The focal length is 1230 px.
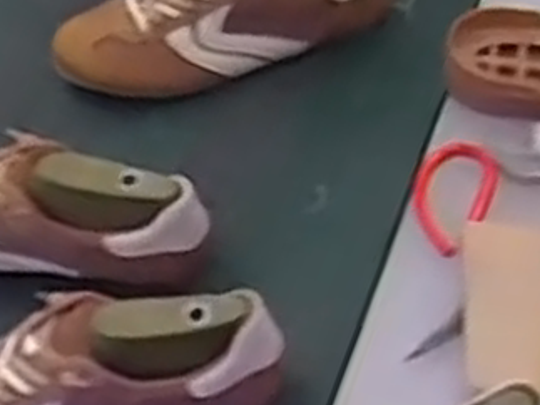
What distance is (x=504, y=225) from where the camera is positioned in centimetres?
77.5

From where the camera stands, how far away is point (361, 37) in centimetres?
96.7

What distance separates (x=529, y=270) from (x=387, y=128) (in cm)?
21.7

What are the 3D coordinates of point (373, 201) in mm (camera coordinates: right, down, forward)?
(76, -1, 905)

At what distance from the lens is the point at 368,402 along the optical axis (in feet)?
2.388

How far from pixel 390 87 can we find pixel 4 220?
0.326 metres

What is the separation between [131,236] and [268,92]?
0.193 metres

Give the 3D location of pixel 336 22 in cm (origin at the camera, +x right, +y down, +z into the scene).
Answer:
(5.2, -14.0, 95.7)

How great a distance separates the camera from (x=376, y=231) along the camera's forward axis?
2.926 ft

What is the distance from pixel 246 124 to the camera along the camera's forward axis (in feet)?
3.031

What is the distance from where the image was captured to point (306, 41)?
3.141 ft

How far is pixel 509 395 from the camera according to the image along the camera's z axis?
621 mm

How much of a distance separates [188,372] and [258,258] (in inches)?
7.29

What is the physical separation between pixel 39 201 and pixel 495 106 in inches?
12.20

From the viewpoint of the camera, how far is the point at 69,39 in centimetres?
96.1

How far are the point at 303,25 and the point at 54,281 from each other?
274mm

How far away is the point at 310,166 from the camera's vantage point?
2.980ft

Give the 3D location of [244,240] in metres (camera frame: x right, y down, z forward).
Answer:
(-0.018, 0.027, 0.888)
